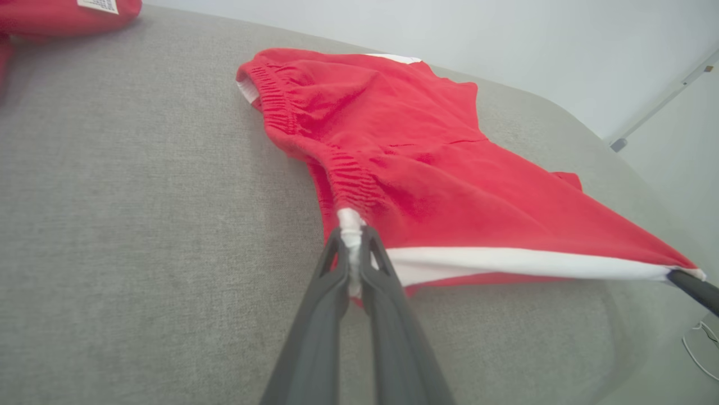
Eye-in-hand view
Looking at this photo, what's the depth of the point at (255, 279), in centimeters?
Approx. 15.0 cm.
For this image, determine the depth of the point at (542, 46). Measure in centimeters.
Approx. 69.0 cm.
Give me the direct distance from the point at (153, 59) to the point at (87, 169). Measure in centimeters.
Approx. 12.8 cm.
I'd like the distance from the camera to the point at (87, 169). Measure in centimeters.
Approx. 14.8 cm.
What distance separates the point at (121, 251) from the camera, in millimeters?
Approx. 133 mm.
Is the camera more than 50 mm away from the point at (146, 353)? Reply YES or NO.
YES.
